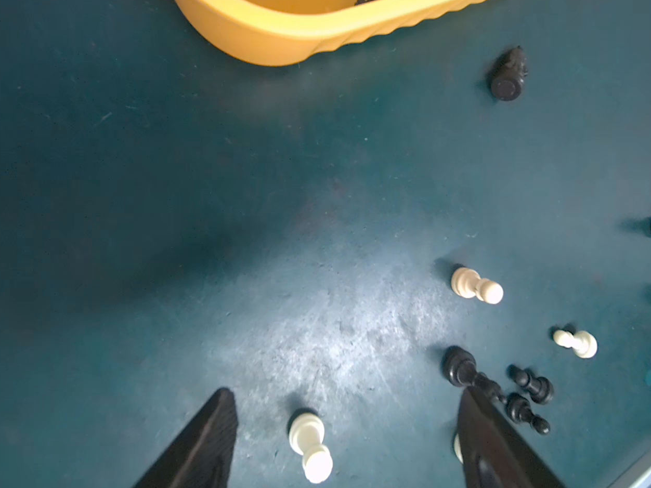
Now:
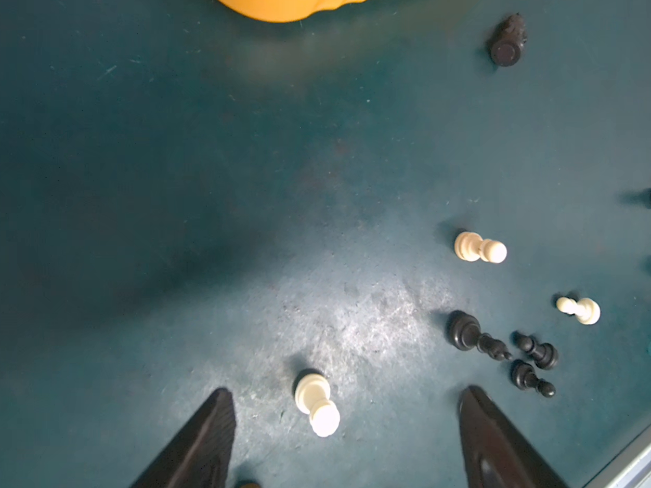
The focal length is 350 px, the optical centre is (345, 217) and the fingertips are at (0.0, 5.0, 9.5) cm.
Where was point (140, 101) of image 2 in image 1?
[135, 147]
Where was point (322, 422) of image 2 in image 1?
[314, 470]
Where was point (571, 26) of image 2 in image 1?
[574, 57]
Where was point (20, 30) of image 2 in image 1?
[15, 80]
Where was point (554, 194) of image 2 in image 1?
[553, 226]
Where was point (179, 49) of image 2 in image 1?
[175, 94]
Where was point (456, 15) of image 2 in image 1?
[456, 48]
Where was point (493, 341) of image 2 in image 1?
[488, 381]
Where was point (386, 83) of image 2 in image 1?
[384, 120]
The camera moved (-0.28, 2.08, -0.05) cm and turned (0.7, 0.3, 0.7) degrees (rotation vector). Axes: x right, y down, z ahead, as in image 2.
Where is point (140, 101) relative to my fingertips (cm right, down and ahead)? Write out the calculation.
Same point in image 1: (135, 147)
Lens distortion: small
With the camera's turn undone = (135, 147) rotated by (-0.7, -0.3, -0.7) degrees = (132, 154)
Shift in y = 154 - 101 = 53 px
Pixels from centre = 154 - 217 = -63 px
Depth = (focal length * move down - pixels from centre * move ahead) / shift = (350 * 2.08 - (-63) * (-0.05)) / 53 = (728 - 3.15) / 53 = 724.85 / 53 = 13.7 cm
Right of the camera ~ -8.0 cm
Down from the camera ~ -4.3 cm
From the fingertips = (right, down, depth) - fingertips = (-8.0, -4.3, 13.7) - (0.0, 5.0, 9.5) = (-8.0, -9.3, 4.2) cm
Between the fingers? no
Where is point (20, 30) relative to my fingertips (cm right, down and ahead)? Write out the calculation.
Same point in image 1: (15, 80)
Lens distortion: small
With the camera's turn undone = (15, 80) rotated by (-0.7, -0.3, -0.7) degrees = (11, 88)
Shift in y = 88 - 30 = 58 px
Pixels from centre = 88 - 217 = -129 px
Depth = (focal length * move down - pixels from centre * move ahead) / shift = (350 * 2.08 - (-129) * (-0.05)) / 58 = (728 - 6.45) / 58 = 721.55 / 58 = 12.4 cm
Right of the camera ~ -11.6 cm
Down from the camera ~ -6.2 cm
From the fingertips = (right, down, depth) - fingertips = (-11.6, -6.2, 12.4) - (0.0, 5.0, 9.5) = (-11.6, -11.2, 2.9) cm
Between the fingers? no
